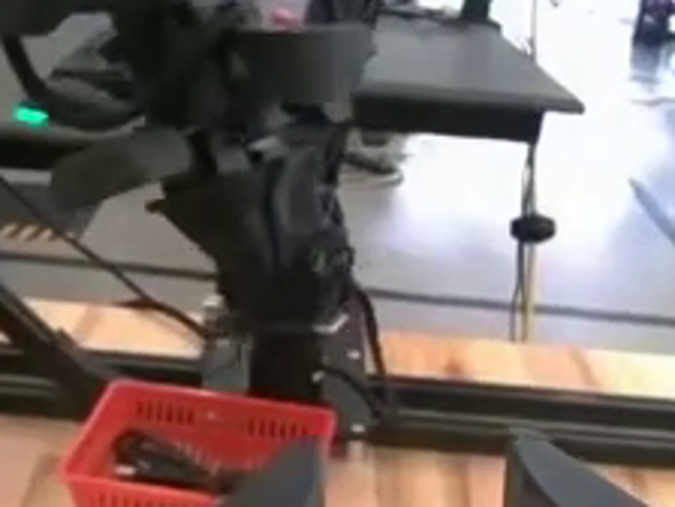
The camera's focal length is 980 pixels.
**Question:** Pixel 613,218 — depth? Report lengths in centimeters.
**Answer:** I'd estimate 383 centimeters.

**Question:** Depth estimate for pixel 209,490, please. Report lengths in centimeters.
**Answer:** I'd estimate 58 centimeters.

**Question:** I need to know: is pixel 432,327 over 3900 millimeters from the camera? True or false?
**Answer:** false

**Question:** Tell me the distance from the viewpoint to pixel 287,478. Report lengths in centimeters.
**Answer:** 9 centimeters, roughly.

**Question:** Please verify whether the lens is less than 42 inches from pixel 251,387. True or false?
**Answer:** true

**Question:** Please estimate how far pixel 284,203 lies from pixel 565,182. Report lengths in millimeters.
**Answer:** roughly 3843 millimeters

